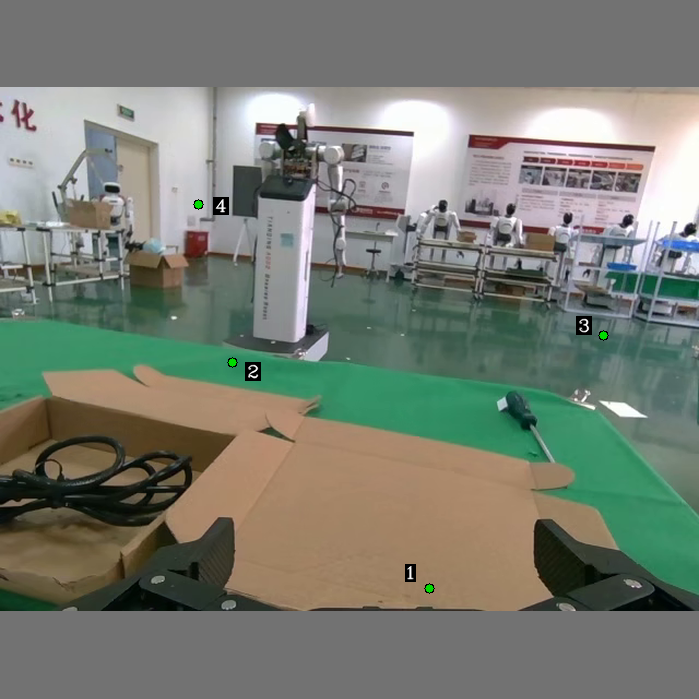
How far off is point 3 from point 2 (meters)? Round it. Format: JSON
{"result_m": 4.9}
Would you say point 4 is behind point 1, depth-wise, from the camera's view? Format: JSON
{"result": true}
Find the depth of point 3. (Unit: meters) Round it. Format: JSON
{"result_m": 4.7}
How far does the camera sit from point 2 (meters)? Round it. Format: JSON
{"result_m": 0.8}
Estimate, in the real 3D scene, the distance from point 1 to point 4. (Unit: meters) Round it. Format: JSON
{"result_m": 7.6}
